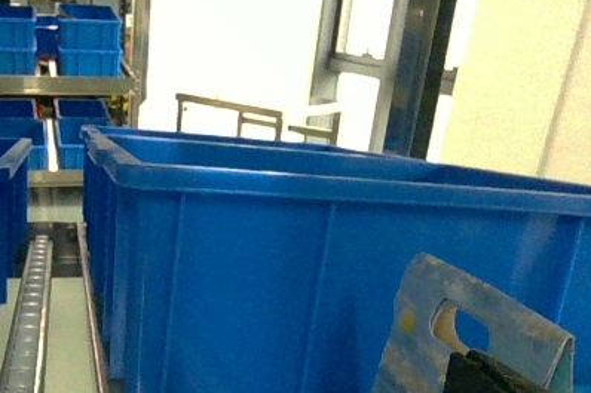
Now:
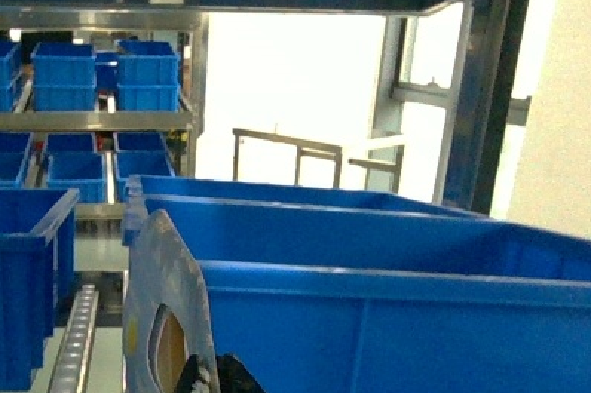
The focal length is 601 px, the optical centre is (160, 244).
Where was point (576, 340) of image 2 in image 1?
[514, 244]
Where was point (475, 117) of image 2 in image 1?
[415, 69]
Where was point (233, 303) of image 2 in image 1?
[212, 205]
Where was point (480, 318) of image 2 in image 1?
[432, 223]
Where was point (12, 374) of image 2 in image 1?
out of view
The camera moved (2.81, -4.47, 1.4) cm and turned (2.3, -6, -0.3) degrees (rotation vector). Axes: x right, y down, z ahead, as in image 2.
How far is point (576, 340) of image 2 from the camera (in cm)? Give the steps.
Same point in image 1: (514, 244)
Lens distortion: small
Without the rotation = (514, 244) rotated by (-2.3, 6, 0.3) degrees = (605, 271)
Disparity in y = 271 − 340 = -69 px
Pixels from centre = 271 − 244 = 27 px
Depth = (focal length × move down − pixels from centre × move ahead) ÷ disparity = (601 × (-4.47) − 27 × 1.4) ÷ (-69) = (-2686.47 − 37.8) ÷ (-69) = -2724.27 ÷ (-69) = 39.5 cm
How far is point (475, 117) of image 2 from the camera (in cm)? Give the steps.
Same point in image 1: (415, 69)
Lens distortion: small
Without the rotation = (415, 69) rotated by (-2.3, 6, 0.3) degrees = (491, 88)
Disparity in y = 88 − 117 = -29 px
Pixels from centre = 88 − 244 = -156 px
Depth = (focal length × move down − pixels from centre × move ahead) ÷ disparity = (601 × (-4.47) − (-156) × 1.4) ÷ (-29) = (-2686.47 − (-218.4)) ÷ (-29) = -2468.07 ÷ (-29) = 85.1 cm
